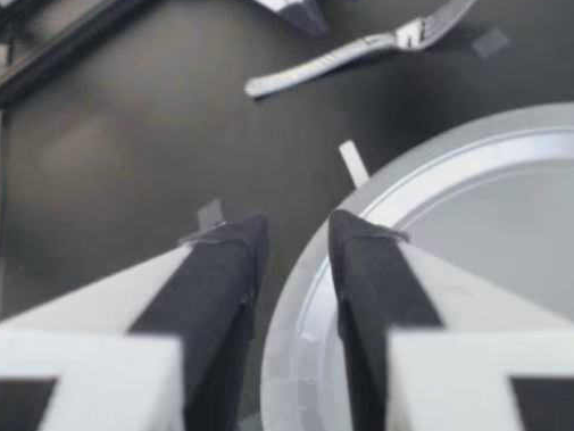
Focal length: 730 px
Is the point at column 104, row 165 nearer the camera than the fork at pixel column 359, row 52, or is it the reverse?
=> The fork at pixel column 359, row 52.
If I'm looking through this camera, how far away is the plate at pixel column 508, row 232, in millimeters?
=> About 366 mm.
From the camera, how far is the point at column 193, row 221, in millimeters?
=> About 503 mm.
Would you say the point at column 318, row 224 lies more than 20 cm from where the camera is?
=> Yes.
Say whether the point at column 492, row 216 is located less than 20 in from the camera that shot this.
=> Yes.
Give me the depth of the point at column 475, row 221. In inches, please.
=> About 15.0 in.
